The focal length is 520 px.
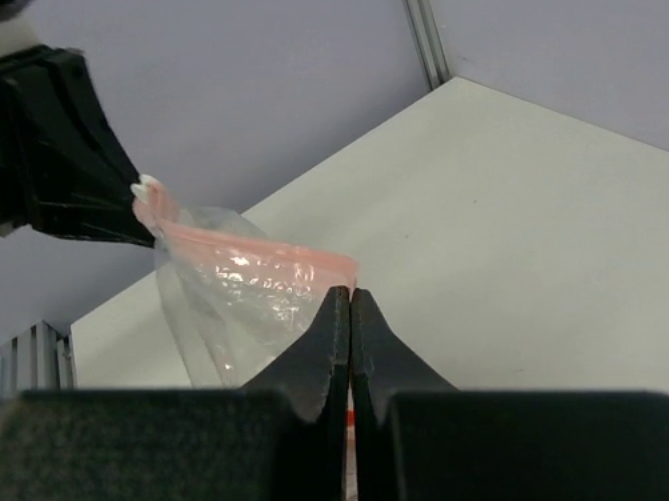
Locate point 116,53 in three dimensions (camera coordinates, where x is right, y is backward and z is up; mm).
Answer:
(-273, -653, 246)

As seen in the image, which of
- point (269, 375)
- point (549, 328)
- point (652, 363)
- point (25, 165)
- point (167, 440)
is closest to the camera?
point (167, 440)

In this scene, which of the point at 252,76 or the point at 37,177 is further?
the point at 252,76

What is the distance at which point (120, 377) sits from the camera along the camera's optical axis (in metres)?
0.629

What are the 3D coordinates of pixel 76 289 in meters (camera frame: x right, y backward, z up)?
(-0.380, -0.785, -0.058)

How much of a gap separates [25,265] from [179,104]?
30.8 cm

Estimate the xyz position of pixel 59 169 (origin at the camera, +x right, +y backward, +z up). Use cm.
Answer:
(-15.3, -29.4, 4.5)

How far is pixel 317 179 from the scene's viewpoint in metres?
0.780

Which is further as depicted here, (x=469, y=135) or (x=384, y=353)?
(x=469, y=135)

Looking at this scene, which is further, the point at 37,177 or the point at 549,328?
the point at 549,328

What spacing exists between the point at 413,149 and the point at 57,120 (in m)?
0.532

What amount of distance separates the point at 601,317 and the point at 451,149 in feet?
1.094

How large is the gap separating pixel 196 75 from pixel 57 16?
0.173 meters

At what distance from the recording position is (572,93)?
2.087 feet

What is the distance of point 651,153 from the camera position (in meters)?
0.565

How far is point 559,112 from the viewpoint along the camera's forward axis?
2.221 feet

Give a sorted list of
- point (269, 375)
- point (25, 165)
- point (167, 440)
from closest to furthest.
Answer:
point (167, 440) < point (269, 375) < point (25, 165)

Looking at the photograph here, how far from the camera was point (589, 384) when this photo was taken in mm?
415

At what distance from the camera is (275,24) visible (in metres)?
0.723

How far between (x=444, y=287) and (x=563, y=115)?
0.314 metres

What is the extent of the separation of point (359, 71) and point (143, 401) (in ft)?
2.746

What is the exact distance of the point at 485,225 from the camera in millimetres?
583

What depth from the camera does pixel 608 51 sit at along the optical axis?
54.9cm
